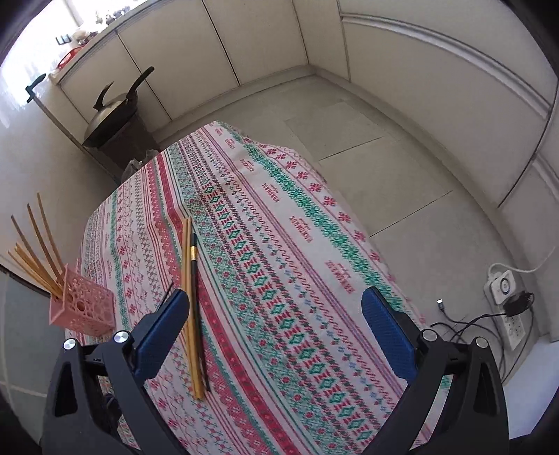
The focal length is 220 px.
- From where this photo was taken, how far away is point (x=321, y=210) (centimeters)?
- 24.7 cm.
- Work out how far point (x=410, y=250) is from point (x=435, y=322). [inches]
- 7.3 in.
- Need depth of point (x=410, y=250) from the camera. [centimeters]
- 44.0 cm.
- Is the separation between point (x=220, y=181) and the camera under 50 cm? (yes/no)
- Yes.
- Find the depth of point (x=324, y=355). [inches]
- 6.7 in.
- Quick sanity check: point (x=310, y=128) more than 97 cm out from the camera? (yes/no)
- No.
